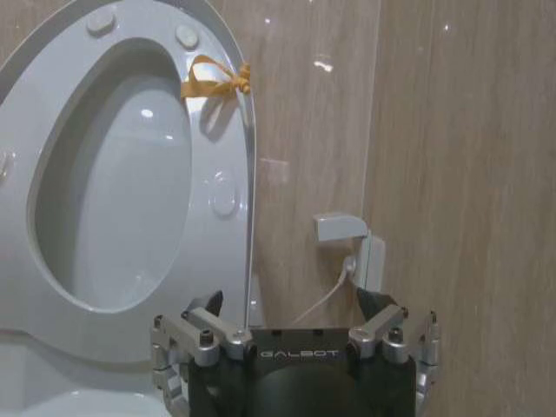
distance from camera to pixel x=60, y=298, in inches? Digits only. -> 14.3
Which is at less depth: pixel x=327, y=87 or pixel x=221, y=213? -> pixel x=221, y=213
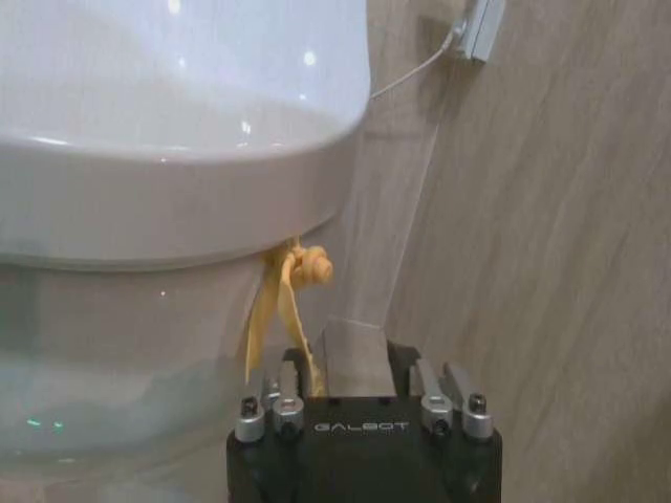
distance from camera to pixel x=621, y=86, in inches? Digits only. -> 15.5
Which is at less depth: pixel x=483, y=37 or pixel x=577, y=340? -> pixel x=577, y=340
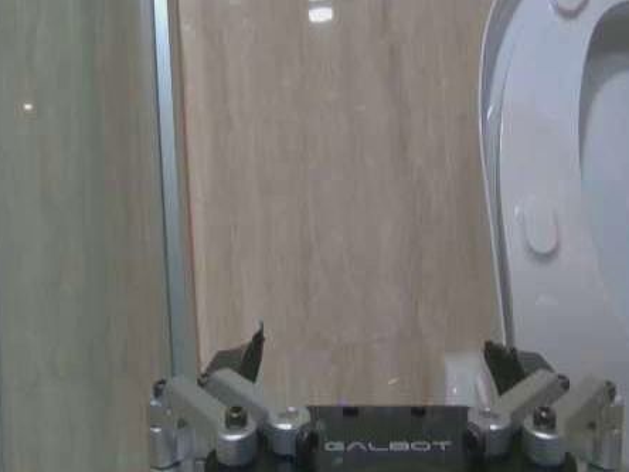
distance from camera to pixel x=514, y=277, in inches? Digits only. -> 15.2
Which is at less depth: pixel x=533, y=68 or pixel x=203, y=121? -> pixel x=533, y=68
